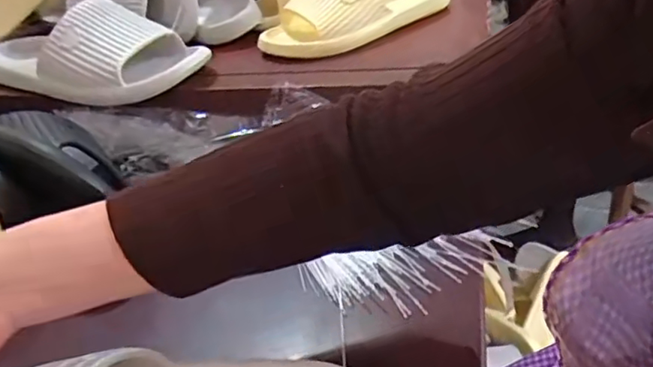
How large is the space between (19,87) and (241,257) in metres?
0.431

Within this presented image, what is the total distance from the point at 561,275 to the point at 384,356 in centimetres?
16.3

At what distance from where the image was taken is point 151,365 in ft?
1.190

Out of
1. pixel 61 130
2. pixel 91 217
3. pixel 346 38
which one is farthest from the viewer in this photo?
pixel 346 38

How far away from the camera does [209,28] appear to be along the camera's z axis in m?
0.673

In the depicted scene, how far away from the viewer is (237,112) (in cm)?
58.2

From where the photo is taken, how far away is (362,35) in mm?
637

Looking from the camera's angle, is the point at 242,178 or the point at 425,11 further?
the point at 425,11

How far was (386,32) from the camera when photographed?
65.5 cm

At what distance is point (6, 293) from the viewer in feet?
1.046

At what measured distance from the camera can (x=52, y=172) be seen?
48.4cm

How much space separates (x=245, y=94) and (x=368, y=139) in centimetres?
28.4

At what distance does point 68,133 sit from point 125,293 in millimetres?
230

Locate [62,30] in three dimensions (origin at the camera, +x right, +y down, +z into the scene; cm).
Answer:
(-26.6, -15.5, 61.2)

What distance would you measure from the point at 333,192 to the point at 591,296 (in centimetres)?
15.2

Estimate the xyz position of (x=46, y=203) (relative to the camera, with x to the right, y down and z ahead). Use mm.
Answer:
(-223, 15, 487)

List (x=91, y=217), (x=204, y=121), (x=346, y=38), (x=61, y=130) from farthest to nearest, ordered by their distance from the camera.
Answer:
(x=346, y=38)
(x=204, y=121)
(x=61, y=130)
(x=91, y=217)

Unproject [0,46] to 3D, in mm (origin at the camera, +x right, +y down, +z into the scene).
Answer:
(-379, -161, 714)

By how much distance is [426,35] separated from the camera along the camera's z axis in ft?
2.218

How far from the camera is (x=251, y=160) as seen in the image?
33.6 cm

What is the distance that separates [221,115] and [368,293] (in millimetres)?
247

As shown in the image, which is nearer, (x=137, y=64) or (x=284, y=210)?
(x=284, y=210)
